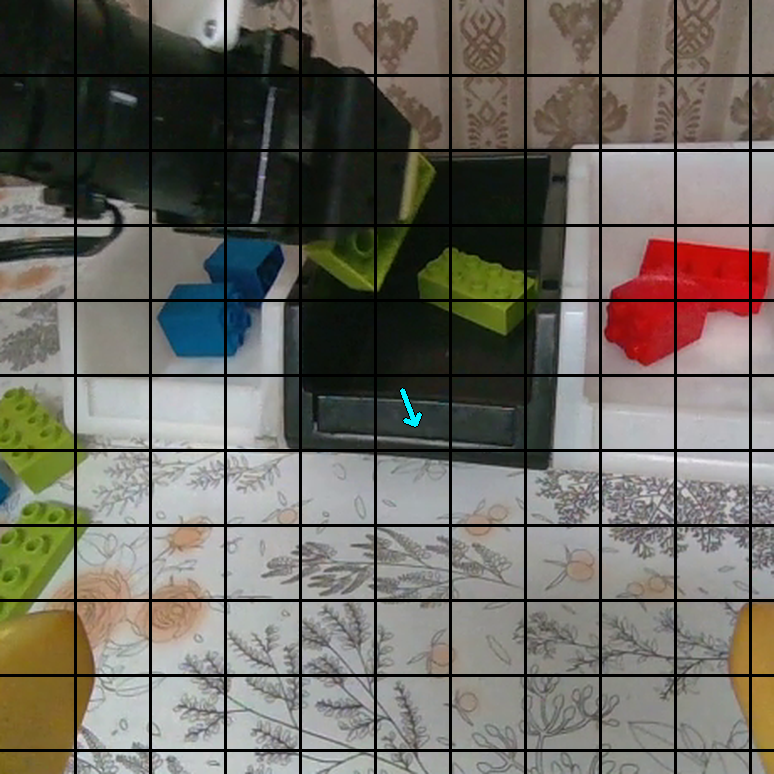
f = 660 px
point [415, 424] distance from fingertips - 198 mm
